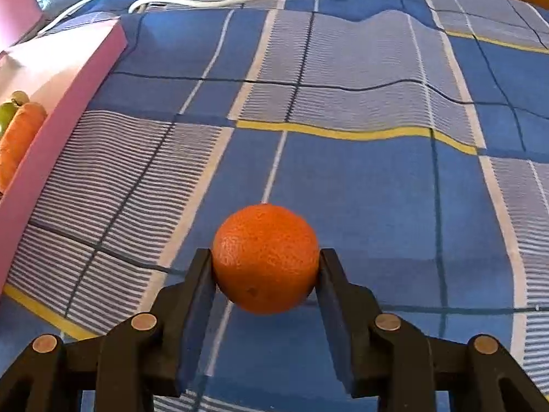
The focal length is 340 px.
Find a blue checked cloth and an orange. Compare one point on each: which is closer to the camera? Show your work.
Blue checked cloth: pixel (492, 166), depth ≈ 17.6 cm
Orange: pixel (264, 248), depth ≈ 10.3 cm
Comparison: 10.3 < 17.6
Answer: orange
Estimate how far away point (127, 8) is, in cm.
38.7
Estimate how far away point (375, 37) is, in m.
0.270
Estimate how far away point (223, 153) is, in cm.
20.7
